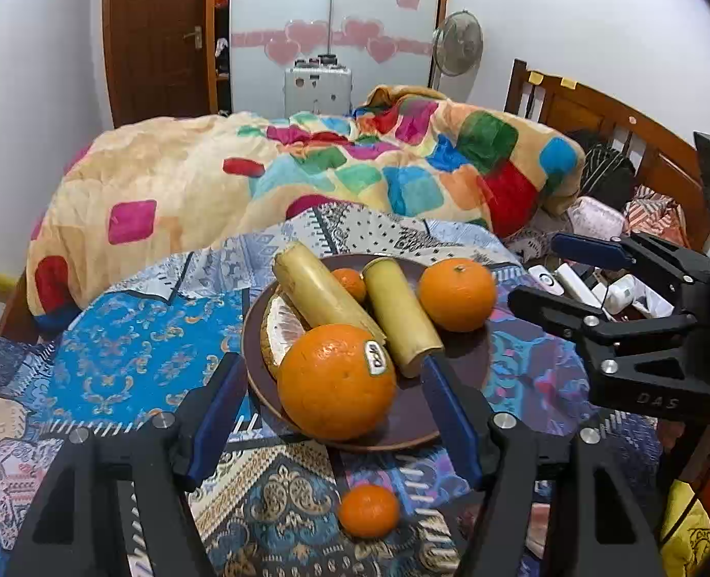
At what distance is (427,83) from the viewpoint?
186.1cm

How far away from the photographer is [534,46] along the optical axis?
1046 mm

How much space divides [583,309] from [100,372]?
341mm

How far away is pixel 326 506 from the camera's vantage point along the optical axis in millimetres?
158

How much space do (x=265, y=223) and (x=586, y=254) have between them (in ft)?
1.274

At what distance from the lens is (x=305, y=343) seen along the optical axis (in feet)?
0.545

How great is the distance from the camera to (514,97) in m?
1.301

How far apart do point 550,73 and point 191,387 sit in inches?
69.73

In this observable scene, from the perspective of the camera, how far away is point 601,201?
0.765m

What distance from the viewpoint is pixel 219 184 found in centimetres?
47.7

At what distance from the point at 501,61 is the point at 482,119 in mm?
1219

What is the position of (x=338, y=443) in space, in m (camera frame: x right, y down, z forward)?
(-0.009, 0.092, 0.170)

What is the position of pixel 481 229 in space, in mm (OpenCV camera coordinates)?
(243, -112, 565)

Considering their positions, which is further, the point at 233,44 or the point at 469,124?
the point at 233,44

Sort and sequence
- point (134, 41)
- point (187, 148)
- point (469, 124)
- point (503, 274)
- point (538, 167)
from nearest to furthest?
1. point (503, 274)
2. point (538, 167)
3. point (187, 148)
4. point (469, 124)
5. point (134, 41)

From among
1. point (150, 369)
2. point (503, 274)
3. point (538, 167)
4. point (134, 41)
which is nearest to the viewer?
point (150, 369)

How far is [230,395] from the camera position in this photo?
9.0 centimetres

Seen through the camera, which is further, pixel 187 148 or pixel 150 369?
pixel 187 148

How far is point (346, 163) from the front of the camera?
608 mm

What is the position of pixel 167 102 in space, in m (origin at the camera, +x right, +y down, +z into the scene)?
(-1.435, -1.433, 1.804)

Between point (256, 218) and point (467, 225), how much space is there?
374mm

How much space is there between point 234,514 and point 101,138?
0.814 m
